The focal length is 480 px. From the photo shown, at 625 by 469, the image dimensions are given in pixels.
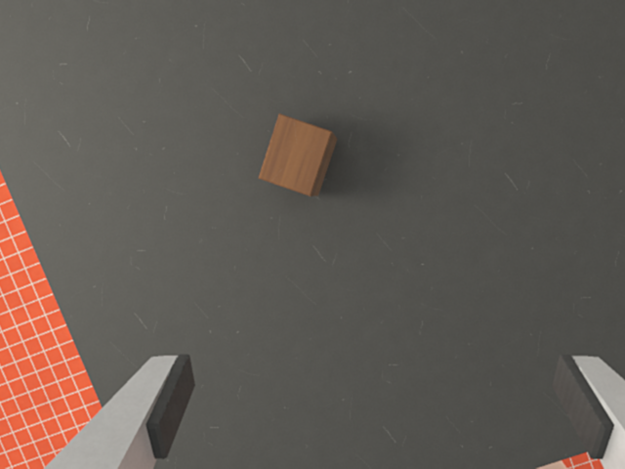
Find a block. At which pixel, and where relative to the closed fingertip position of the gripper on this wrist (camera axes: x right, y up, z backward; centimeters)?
(298, 155), offset (-2.1, 8.5, -29.5)

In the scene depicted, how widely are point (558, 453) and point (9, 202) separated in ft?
3.944

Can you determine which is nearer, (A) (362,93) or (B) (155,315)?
(A) (362,93)

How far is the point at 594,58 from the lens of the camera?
0.393 m

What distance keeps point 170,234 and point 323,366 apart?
187mm

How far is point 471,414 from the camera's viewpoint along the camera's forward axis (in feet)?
1.423

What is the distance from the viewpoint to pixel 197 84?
0.439 m

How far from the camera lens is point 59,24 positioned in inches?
17.73

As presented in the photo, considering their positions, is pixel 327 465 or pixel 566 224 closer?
pixel 566 224

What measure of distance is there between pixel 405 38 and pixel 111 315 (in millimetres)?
369

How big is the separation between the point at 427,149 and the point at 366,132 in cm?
5.5

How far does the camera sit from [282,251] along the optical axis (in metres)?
0.443

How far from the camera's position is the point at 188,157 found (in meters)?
0.446

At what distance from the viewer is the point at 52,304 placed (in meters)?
1.164

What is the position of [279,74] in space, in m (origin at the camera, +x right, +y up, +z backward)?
(-0.028, 0.141, -0.429)

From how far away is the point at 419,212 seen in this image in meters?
0.423

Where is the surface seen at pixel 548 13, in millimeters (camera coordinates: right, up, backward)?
(200, 187, -394)
